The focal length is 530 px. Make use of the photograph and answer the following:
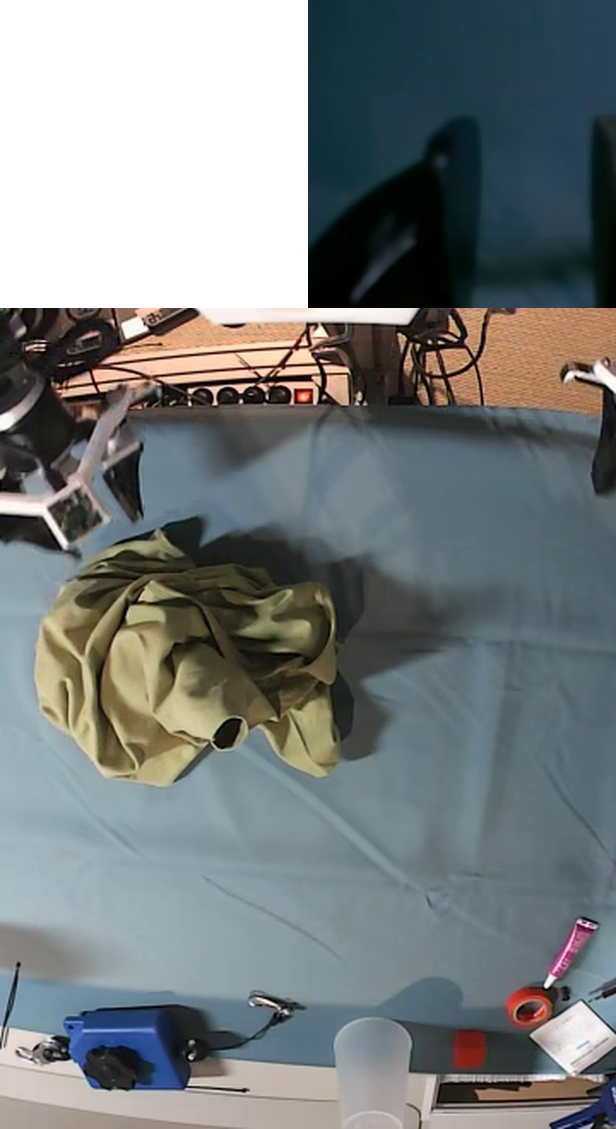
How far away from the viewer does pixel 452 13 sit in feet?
0.739

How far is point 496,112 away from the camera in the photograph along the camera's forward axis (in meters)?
0.219

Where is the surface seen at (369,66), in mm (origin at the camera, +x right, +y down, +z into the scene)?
(-35, -34, 221)

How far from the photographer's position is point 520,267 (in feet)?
0.714

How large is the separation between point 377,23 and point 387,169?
59mm

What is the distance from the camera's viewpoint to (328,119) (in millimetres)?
217

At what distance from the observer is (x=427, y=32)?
224 mm

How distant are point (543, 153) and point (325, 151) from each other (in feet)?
0.278

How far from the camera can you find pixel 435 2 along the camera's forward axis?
8.89 inches

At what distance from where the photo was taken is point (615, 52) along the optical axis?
0.736 feet

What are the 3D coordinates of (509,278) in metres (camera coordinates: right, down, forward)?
(0.020, 0.053, 0.219)

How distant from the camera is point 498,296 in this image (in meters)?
0.219

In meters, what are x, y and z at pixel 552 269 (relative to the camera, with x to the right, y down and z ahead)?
(0.039, 0.050, 0.219)

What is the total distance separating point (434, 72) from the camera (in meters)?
0.221
